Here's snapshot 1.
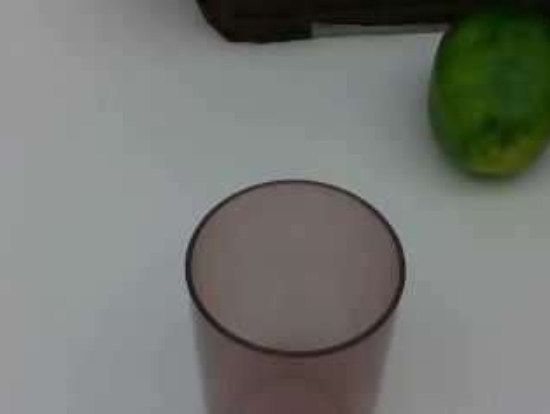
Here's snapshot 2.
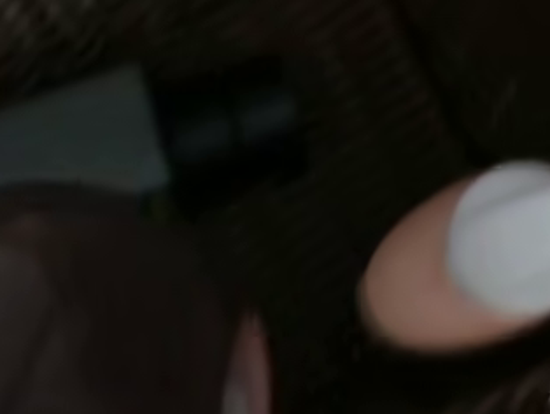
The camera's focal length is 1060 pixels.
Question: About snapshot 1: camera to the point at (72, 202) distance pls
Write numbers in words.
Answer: Forty-eight centimetres.

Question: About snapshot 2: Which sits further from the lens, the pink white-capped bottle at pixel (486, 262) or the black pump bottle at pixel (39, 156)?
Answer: The black pump bottle.

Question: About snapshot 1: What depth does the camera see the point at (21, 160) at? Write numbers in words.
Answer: Fifty centimetres.

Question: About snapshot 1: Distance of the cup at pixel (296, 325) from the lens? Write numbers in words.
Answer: Thirty-nine centimetres.

